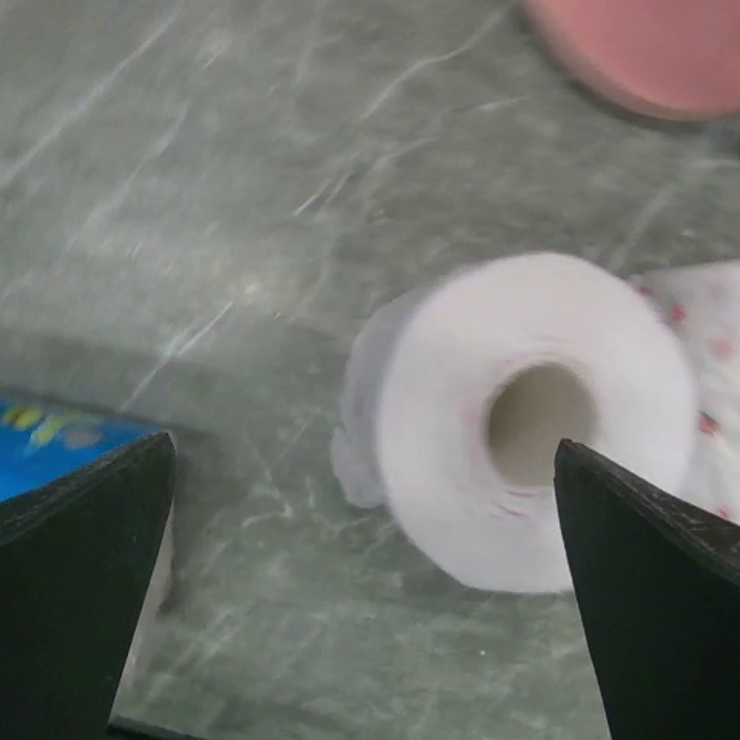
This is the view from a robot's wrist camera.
how far r the fingers from the rose-dotted paper towel roll @ (x=515, y=358)
Answer:
That's about 3 inches.
